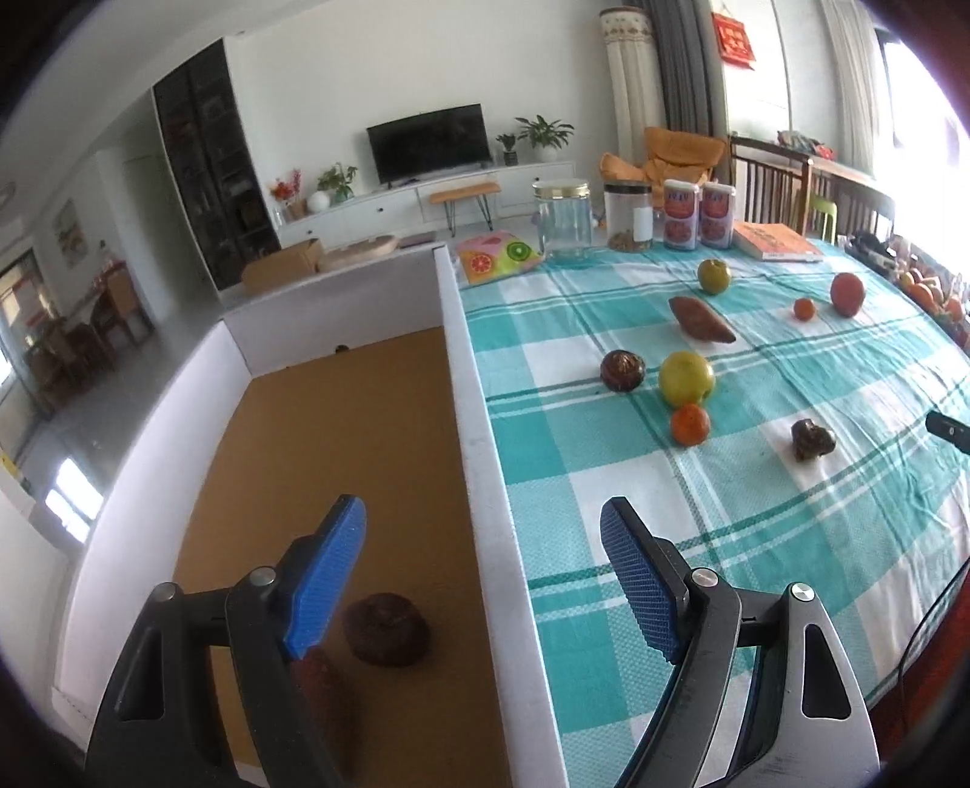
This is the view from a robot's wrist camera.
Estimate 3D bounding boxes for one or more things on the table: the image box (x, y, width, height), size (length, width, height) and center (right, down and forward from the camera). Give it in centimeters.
small orange fruit: [671, 403, 40, 43]; [3.1, 2.1, 2.6]; [15.6, 2.6, 25.4] cm

